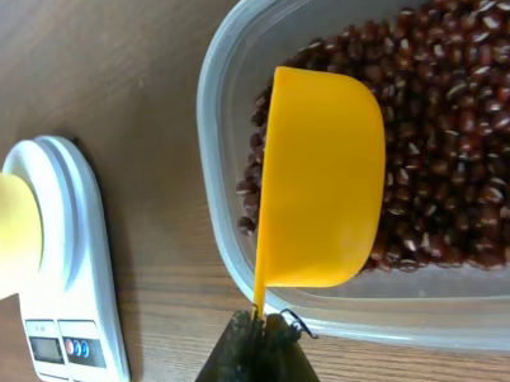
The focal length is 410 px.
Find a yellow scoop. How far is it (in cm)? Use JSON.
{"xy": [324, 156], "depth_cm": 9.8}
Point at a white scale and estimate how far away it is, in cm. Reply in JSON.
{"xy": [70, 317], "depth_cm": 33.8}
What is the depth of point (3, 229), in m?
0.298
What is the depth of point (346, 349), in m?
0.201
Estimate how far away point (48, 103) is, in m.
0.406
